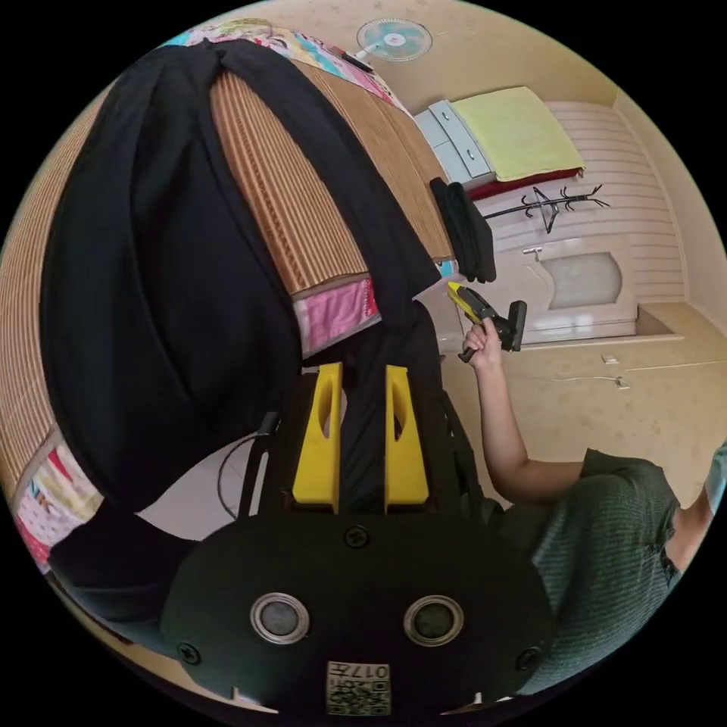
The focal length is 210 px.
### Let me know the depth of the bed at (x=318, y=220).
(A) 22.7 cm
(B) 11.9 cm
A

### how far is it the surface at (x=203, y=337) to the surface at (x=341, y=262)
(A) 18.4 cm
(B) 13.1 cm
A

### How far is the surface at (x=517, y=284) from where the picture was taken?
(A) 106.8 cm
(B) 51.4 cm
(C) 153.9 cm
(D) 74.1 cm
C

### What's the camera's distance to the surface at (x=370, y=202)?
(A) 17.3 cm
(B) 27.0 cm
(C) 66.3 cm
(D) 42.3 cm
B

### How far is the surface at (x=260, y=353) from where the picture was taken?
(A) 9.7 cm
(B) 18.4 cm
B

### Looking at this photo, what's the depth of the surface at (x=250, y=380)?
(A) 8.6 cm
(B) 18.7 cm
B

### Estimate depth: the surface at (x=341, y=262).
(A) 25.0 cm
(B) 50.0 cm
A

